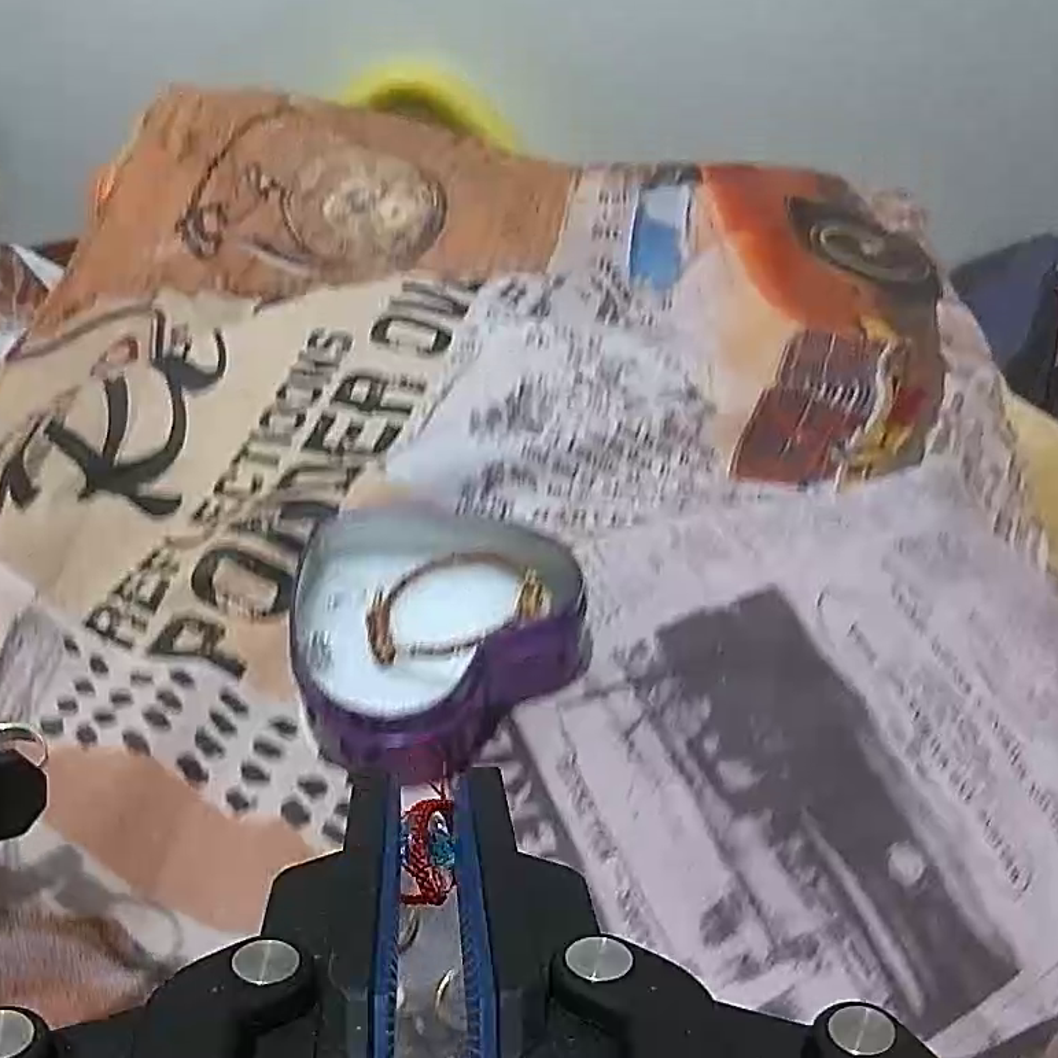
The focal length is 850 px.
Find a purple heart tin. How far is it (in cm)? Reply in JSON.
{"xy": [419, 718], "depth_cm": 23.9}
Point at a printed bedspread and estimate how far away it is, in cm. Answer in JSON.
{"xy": [837, 760], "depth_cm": 23.8}
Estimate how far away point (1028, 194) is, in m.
1.10
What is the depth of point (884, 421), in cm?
40.5
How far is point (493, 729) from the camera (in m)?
0.27
